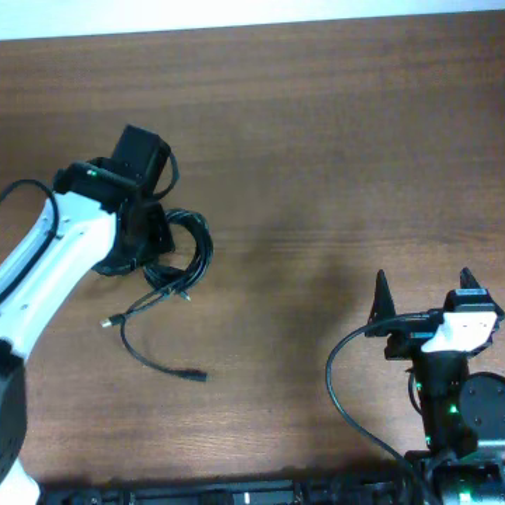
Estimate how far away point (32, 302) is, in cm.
49.1
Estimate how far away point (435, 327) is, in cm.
70.0
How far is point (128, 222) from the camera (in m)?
0.61
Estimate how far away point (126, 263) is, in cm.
77.0
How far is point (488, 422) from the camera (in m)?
0.59
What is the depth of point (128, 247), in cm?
71.5
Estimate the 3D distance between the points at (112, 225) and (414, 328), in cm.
35.5
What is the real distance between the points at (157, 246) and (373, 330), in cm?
26.8
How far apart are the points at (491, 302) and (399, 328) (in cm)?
11.4
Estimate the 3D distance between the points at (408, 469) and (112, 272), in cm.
40.4
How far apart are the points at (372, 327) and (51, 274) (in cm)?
39.2
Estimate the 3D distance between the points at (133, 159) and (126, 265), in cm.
15.3
